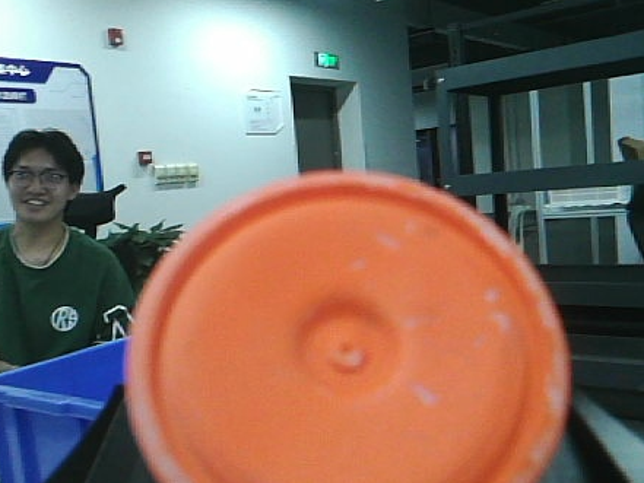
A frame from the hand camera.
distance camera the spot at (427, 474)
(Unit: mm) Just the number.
75

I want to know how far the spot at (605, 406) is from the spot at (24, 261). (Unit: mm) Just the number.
1467

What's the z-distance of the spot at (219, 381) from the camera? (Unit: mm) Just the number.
80

